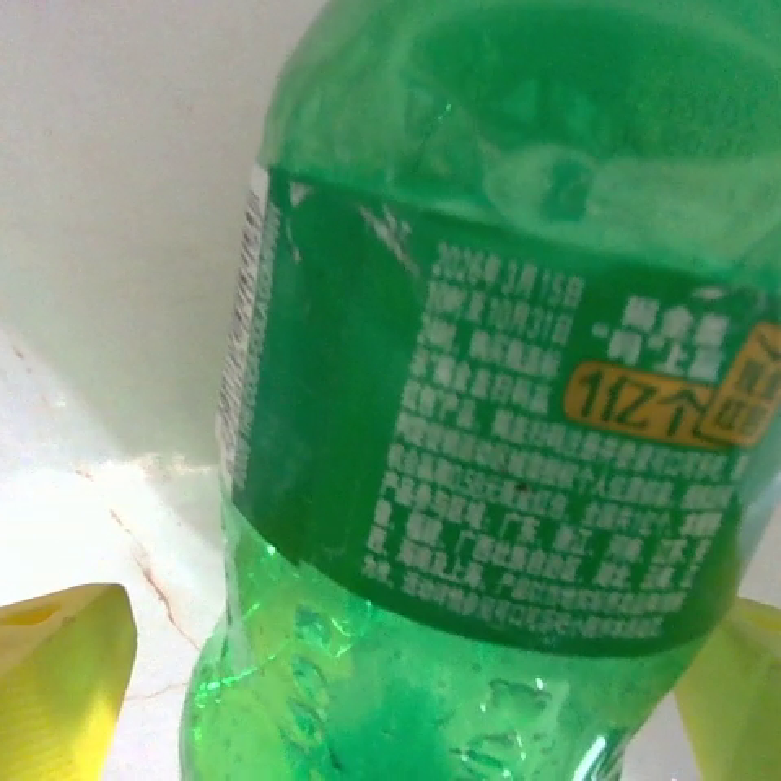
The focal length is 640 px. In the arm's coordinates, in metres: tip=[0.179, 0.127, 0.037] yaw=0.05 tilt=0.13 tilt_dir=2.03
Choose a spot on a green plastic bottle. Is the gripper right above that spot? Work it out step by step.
Green plastic bottle: at (527, 488)
Spot straight below the gripper: (403, 619)
Offset right in the image ≈ 0.013 m
Offset up in the image ≈ 0.033 m
Image right, in the arm's axes = (cos(yaw), sin(yaw)) = (cos(0.05), sin(0.05)) = (0.999, 0.050)
Image up, in the arm's axes = (-sin(yaw), cos(yaw)) = (-0.050, 0.999)
Move = offset right * image right + offset up * image up = 0.013 * (0.999, 0.050) + 0.033 * (-0.050, 0.999) = (0.011, 0.034) m
New position = tip + move = (0.179, 0.127) + (0.011, 0.034) = (0.190, 0.161) m
Length of the move = sqrt(0.011^2 + 0.034^2) = 0.036 m
Lined up (within 0.02 m)? 0.036 >= 0.02, so no
